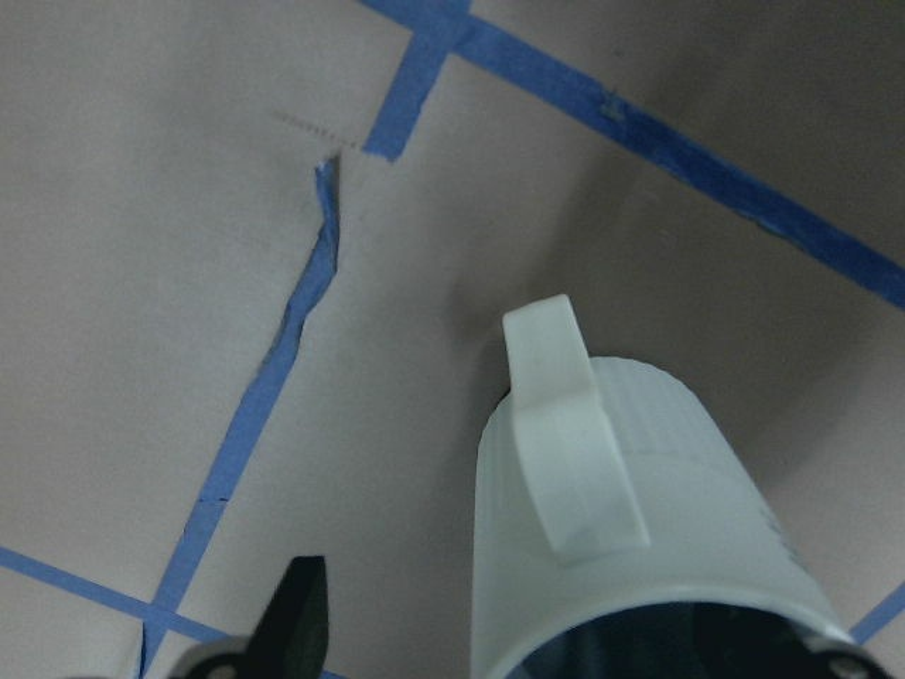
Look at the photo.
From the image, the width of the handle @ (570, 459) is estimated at 1.8 cm.
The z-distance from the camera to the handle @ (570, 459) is 12.3 cm.
